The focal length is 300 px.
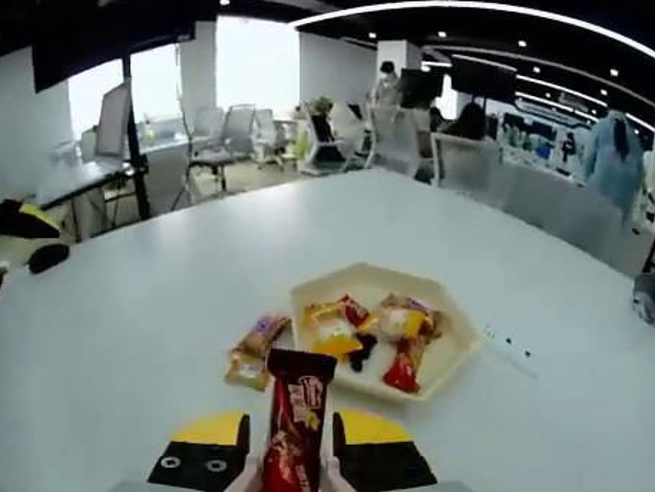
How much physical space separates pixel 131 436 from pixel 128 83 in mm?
800

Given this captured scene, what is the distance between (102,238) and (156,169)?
5.432ft

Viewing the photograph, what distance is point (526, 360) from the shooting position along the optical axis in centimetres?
30.0

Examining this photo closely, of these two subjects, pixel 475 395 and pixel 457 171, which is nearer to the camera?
pixel 475 395

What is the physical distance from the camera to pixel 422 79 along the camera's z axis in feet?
10.73

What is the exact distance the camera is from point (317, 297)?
366mm

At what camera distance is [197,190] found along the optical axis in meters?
2.08

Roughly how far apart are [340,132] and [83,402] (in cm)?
342.3

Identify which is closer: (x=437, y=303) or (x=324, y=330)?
(x=324, y=330)

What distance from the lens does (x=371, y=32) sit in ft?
16.73

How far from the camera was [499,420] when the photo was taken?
0.749 feet

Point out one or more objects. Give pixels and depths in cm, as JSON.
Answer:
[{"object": "cream tray", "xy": [465, 347], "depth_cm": 29.3}, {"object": "loose orange-purple snack", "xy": [257, 350], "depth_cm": 28.4}, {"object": "red-brown snack packet", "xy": [290, 419], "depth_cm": 12.2}]

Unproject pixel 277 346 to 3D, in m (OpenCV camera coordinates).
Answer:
(-0.051, 0.104, 0.300)

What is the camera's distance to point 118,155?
636mm

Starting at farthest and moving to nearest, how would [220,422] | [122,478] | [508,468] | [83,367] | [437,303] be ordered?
[437,303] > [83,367] > [508,468] > [122,478] > [220,422]

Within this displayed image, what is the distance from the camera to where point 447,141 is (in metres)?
1.62

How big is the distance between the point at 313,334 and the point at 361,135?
320.0cm

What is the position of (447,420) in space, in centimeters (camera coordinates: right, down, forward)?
(11.7, 15.8, 23.3)
